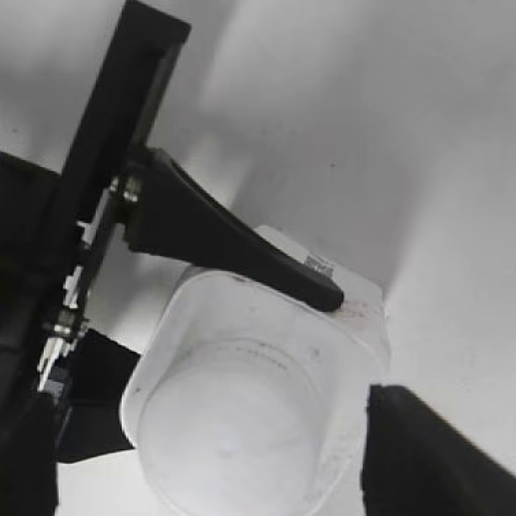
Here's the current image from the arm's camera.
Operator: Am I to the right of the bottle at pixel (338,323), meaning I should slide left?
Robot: No.
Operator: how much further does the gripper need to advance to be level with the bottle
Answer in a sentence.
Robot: For the fingertips to be even with the bottle, the arm must advance 4.5 centimetres.
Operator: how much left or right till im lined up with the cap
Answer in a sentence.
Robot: The arm's lateral step to align the jaws with the cap is 0.4 centimetres right.
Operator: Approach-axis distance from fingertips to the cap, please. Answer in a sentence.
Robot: The axial distance from the jaws to the cap is 1.4 centimetres.
